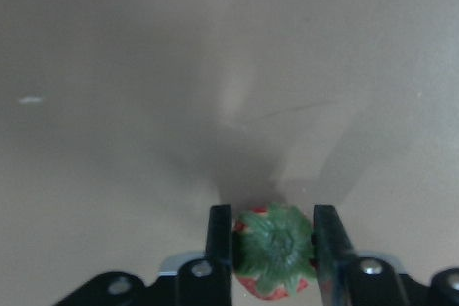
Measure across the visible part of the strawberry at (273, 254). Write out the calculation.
True size ≈ 3.0 cm
Edge pixels: (271, 205), (276, 299)
Size in pixels = √((276 - 271)² + (299 - 205)²) = 94 px
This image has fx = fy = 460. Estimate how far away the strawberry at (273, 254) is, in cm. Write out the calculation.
Distance = focal length · true size / size in pixels = 460 · 3.0 / 94 = 14.7 cm
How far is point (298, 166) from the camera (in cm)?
15.7
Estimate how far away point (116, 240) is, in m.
0.165
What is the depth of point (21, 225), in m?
0.155
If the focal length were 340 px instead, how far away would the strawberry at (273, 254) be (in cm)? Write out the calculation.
Distance = focal length · true size / size in pixels = 340 · 3.0 / 94 = 10.9 cm
